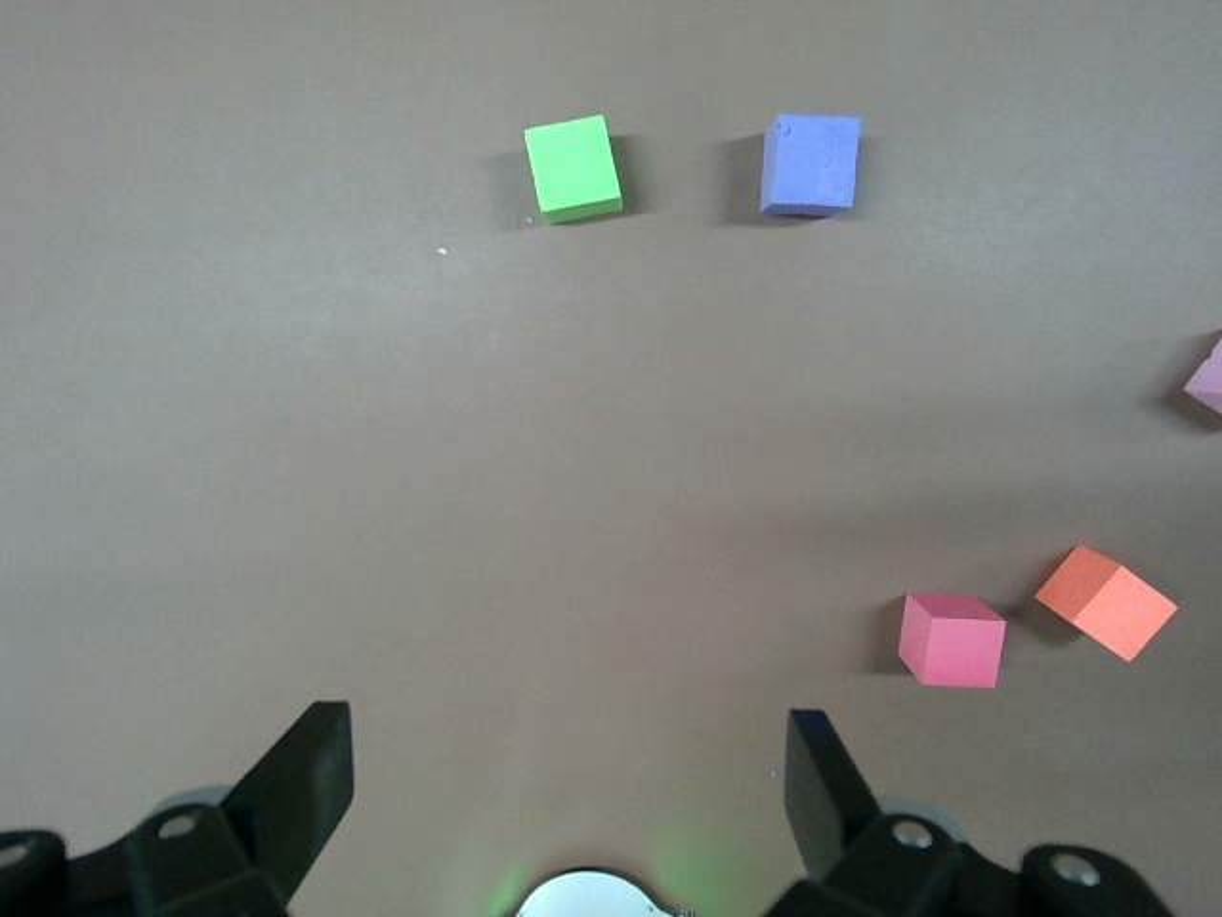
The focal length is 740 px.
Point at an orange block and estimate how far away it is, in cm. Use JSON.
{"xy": [1096, 593], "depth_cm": 59.4}
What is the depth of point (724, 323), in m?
0.619
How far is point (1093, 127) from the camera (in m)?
0.585
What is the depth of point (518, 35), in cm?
58.2
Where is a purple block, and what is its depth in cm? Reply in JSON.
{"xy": [808, 148], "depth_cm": 53.9}
